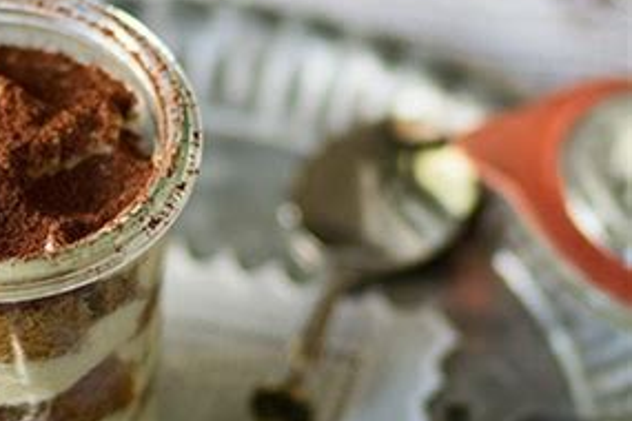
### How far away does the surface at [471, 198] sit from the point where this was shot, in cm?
55.3 cm.

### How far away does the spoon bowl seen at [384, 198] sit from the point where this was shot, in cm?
55.4 cm.

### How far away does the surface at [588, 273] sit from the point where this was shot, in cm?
53.4 cm.

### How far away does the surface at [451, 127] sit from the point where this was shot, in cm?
56.4 cm.

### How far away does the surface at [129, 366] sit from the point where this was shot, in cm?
48.9 cm.

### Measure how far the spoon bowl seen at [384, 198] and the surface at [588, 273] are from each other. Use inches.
1.6 in.

